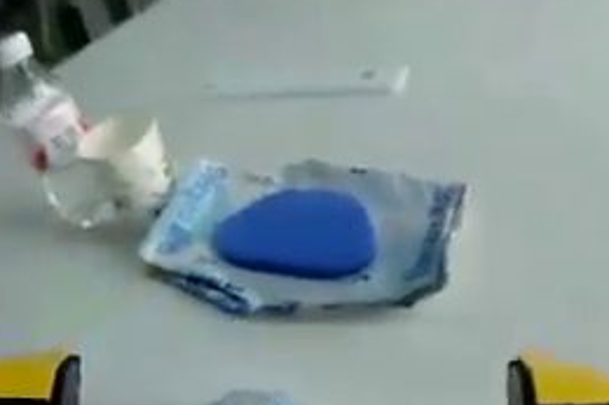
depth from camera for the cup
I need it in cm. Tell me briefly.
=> It's roughly 34.6 cm from the lens.
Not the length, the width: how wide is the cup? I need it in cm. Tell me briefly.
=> That'd be about 5.4 cm.
